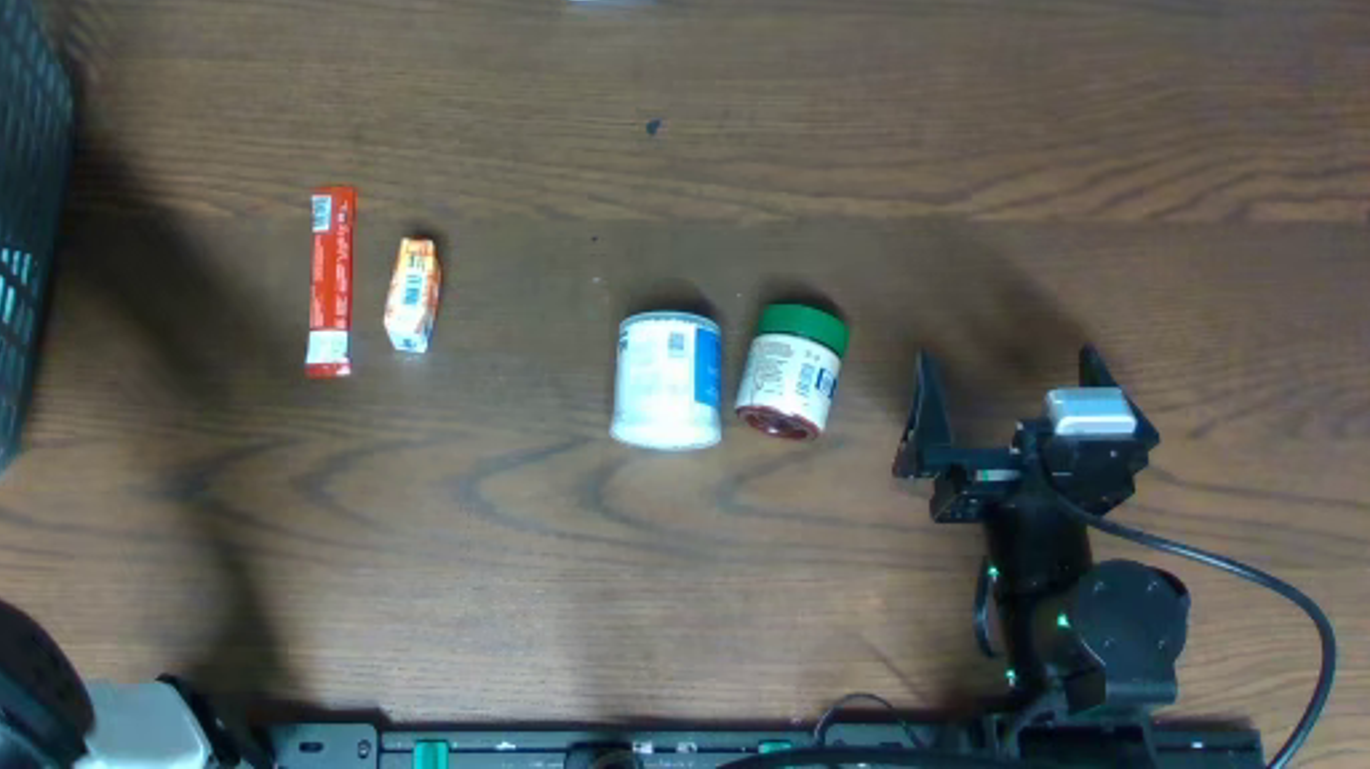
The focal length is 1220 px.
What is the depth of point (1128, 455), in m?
0.719
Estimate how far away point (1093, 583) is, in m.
0.603
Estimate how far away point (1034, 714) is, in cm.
64.9
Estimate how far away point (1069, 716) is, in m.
0.630
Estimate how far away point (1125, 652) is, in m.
0.588
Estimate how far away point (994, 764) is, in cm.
65.3
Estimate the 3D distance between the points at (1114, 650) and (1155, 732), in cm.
9.8
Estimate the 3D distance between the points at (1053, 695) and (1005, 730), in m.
0.040
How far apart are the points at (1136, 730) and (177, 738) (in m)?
0.519
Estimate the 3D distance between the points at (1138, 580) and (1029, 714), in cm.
10.2
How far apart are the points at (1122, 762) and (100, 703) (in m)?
0.520
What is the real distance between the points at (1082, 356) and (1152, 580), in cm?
18.9
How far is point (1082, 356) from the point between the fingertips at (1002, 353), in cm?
4.8
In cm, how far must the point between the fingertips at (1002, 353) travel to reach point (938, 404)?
7.1
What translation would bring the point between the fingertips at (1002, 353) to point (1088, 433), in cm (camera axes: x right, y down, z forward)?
5.1, 4.9, -0.7
